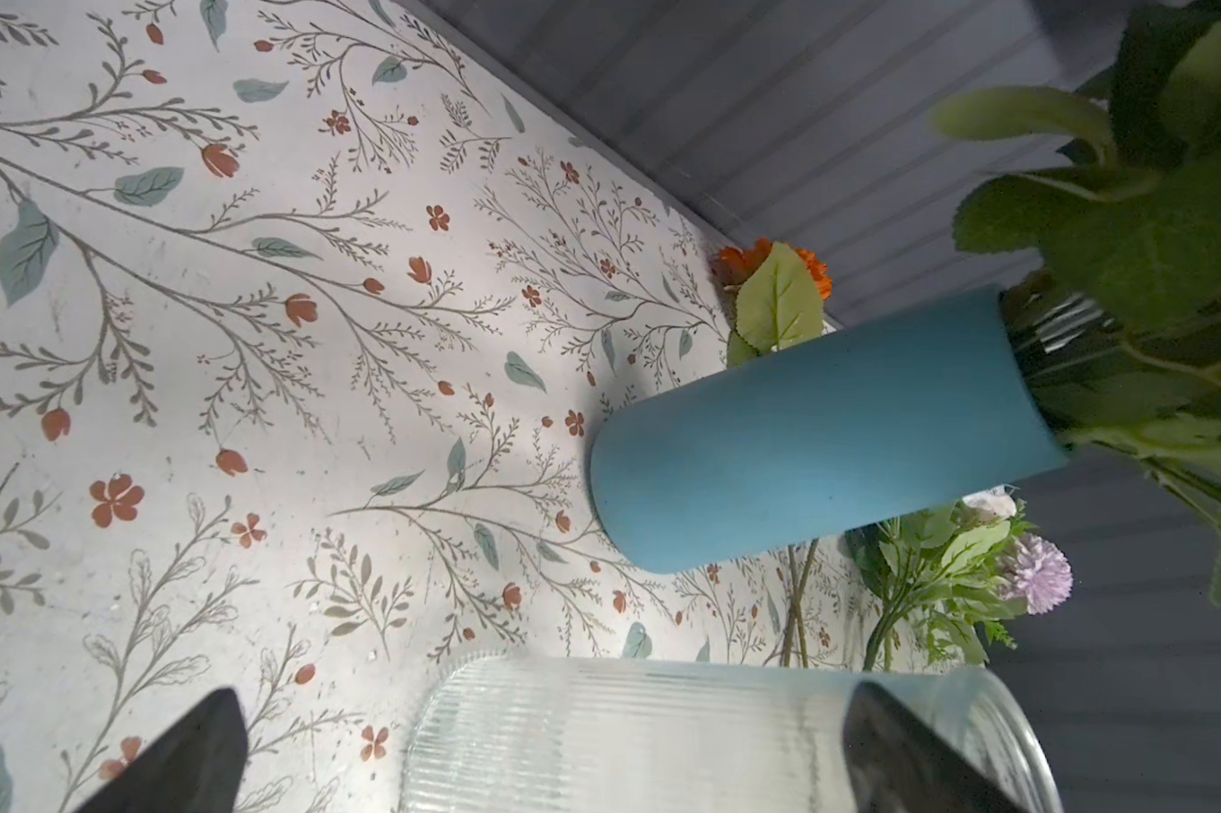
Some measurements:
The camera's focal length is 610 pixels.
Suppose a haze effect is added that grows stronger toward the top of the picture; which of the blue vase or the leaf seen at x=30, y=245 looks hazier? Answer: the leaf
In the camera's view, which way would the leaf need to slide to line up with the blue vase: left or right? Answer: right
Sweeping upward from the bottom border of the picture, would the leaf be reached after the blue vase? Answer: yes
With only rightward moves allowed in the camera's view, which of the blue vase or the leaf should be moved to close the gap between them? Answer: the leaf
